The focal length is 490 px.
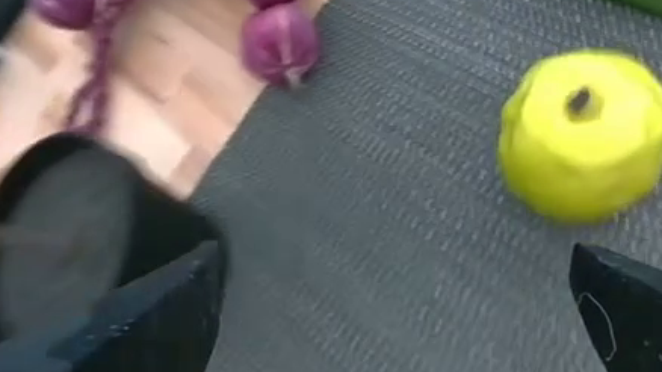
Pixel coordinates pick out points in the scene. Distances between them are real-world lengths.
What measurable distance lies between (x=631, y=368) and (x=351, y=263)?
20.4 centimetres

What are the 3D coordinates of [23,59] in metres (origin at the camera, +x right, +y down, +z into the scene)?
(-0.304, -0.125, 0.497)

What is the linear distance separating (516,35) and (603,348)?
22.8 cm

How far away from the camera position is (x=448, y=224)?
0.267 metres

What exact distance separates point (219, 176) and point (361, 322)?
5.73 inches

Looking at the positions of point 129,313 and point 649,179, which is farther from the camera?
point 649,179

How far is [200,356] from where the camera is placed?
0.093 metres

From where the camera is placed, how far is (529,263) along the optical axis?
9.55 inches

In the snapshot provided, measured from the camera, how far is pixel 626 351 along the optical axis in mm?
87

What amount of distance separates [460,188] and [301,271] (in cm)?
10.6

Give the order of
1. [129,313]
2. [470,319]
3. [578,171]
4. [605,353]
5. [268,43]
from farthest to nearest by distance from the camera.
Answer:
1. [268,43]
2. [470,319]
3. [578,171]
4. [605,353]
5. [129,313]

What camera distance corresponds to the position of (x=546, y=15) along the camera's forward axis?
0.275 m

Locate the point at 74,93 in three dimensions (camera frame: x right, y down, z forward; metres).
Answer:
(-0.228, -0.083, 0.447)

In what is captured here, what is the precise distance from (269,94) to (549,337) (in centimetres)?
23.3

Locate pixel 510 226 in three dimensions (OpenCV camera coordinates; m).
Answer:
(0.094, 0.021, 0.252)

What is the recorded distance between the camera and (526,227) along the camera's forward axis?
248 mm

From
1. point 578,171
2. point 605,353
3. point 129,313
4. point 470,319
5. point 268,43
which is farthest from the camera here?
point 268,43

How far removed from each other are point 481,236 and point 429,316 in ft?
0.165

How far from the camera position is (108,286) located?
0.241 metres

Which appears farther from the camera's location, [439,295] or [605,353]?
[439,295]

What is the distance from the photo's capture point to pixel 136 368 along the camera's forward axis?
71 millimetres

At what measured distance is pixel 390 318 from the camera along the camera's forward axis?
0.266 m

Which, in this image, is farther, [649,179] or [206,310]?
[649,179]
